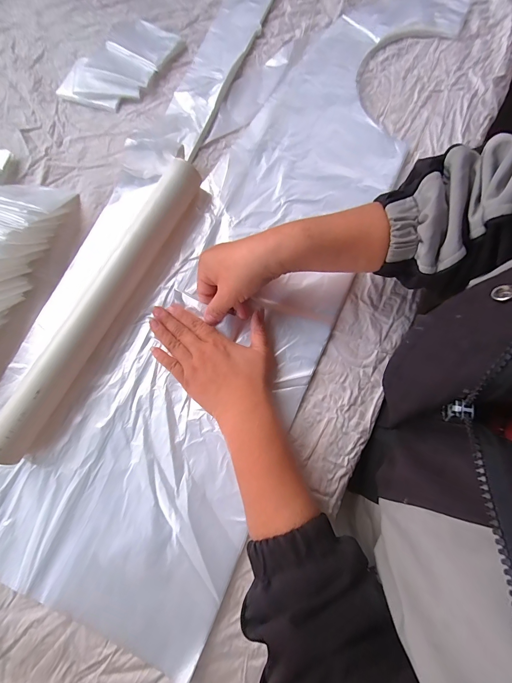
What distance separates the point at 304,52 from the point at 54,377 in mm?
511

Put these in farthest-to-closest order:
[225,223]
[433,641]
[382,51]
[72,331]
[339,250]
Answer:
[382,51], [225,223], [72,331], [339,250], [433,641]

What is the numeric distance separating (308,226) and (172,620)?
38.2 centimetres

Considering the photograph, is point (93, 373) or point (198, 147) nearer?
point (93, 373)

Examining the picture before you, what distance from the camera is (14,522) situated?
30.7 centimetres

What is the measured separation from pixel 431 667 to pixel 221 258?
0.999 feet

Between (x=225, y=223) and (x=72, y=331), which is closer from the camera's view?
(x=72, y=331)

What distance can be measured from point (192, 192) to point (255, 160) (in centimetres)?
9.4

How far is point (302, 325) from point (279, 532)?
0.201 meters

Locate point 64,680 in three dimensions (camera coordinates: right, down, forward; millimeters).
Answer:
(-178, 314, 288)

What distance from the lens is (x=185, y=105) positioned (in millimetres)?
401

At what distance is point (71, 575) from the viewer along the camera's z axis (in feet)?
0.978

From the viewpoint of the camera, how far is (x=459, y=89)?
40.5 centimetres

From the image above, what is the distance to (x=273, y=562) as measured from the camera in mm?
233

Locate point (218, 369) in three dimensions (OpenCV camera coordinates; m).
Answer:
(-0.037, 0.027, 0.307)

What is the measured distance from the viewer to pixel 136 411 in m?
0.332

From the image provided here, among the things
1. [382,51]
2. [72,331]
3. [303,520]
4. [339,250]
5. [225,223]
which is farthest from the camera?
[382,51]

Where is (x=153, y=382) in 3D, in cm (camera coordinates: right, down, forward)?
(-11.2, 4.4, 33.8)

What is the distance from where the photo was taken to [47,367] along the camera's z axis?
1.026 feet

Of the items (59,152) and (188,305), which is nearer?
(188,305)

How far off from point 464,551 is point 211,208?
381mm

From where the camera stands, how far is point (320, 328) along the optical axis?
0.346 metres

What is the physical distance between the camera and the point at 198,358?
12.48 inches
